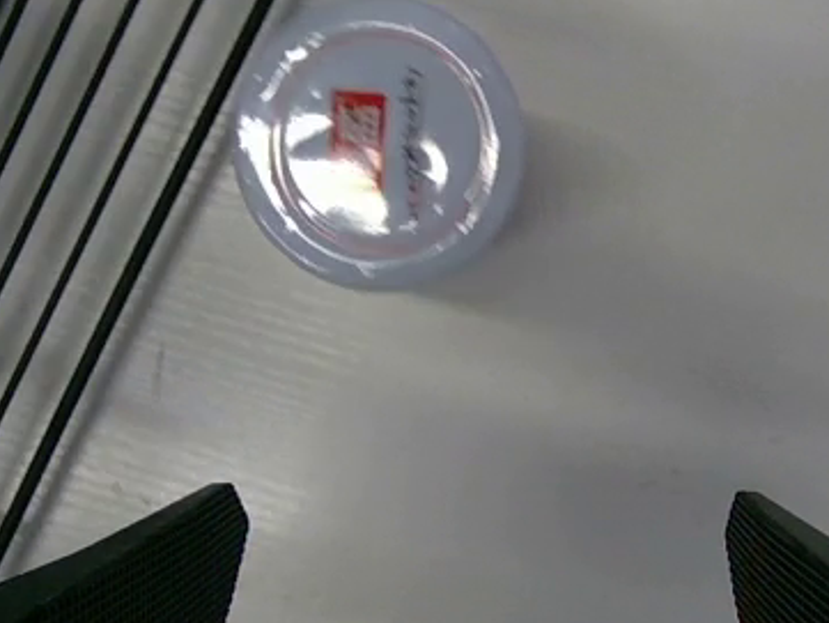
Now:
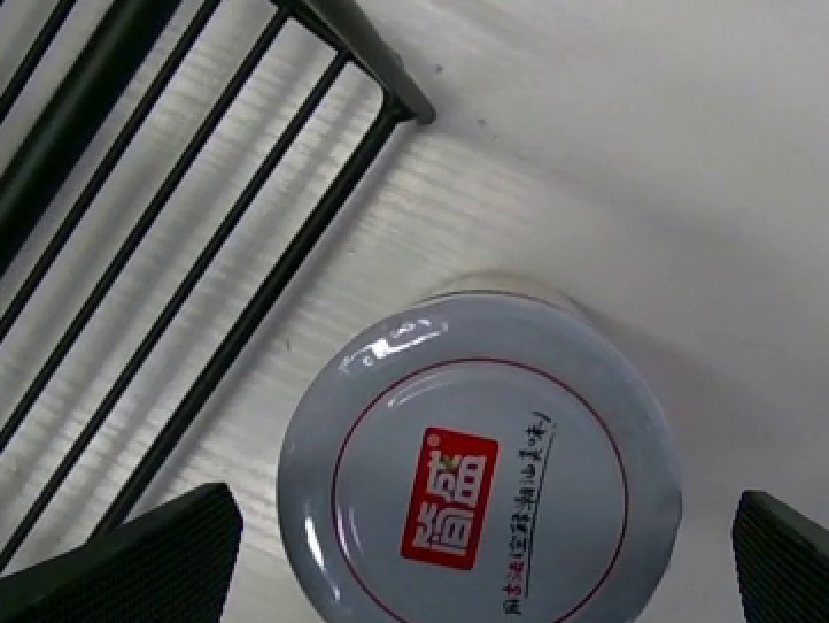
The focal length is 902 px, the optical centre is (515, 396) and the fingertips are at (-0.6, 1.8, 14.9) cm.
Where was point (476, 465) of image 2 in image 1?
[372, 114]
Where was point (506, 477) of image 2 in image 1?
[395, 120]
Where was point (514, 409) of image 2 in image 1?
[391, 65]
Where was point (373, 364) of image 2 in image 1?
[285, 76]
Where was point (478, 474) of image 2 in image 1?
[375, 121]
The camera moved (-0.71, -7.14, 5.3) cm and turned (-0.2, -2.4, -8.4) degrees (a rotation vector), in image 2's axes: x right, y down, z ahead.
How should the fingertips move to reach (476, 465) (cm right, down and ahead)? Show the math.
Match in image 1: (372, 114)
Lens distortion: small
Corrected for the turn = (372, 114) rotated by (0.2, 2.4, 8.4) degrees = (453, 97)
Shift in y = 97 - 465 = -368 px
Pixels from centre = 97 - 396 = -299 px
Depth = (focal length * move down - pixels from centre * move ahead) / shift = (902 * (-7.14) - (-299) * 5.3) / (-368) = (-6440.28 - (-1584.7)) / (-368) = -4855.58 / (-368) = 13.2 cm
Right of the camera = (x - centre x) * depth / focal length = (476 - 515) * 13.2 / 902 = -0.6 cm
Down from the camera = (y - centre y) * depth / focal length = (465 - 396) * 13.2 / 902 = 1.0 cm
Offset = (right, down, depth) - fingertips = (-0.6, 1.0, 13.2) - (-0.6, 1.8, 14.9) = (0.0, -0.8, -1.7) cm
Between the fingers? no
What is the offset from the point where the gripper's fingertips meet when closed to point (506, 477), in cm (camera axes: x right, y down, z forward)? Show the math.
Match in image 1: (395, 120)
Lens distortion: small
Corrected for the turn = (395, 120) rotated by (0.2, 2.4, 8.4) degrees = (475, 106)
Shift in y = 106 - 477 = -371 px
Pixels from centre = 106 - 396 = -290 px
Depth = (focal length * move down - pixels from centre * move ahead) / shift = (902 * (-7.14) - (-290) * 5.3) / (-371) = (-6440.28 - (-1537)) / (-371) = -4903.28 / (-371) = 13.2 cm
Right of the camera = (x - centre x) * depth / focal length = (506 - 515) * 13.2 / 902 = -0.1 cm
Down from the camera = (y - centre y) * depth / focal length = (477 - 396) * 13.2 / 902 = 1.2 cm
Offset = (right, down, depth) - fingertips = (-0.1, 1.2, 13.2) - (-0.6, 1.8, 14.9) = (0.5, -0.6, -1.7) cm
Between the fingers? maybe
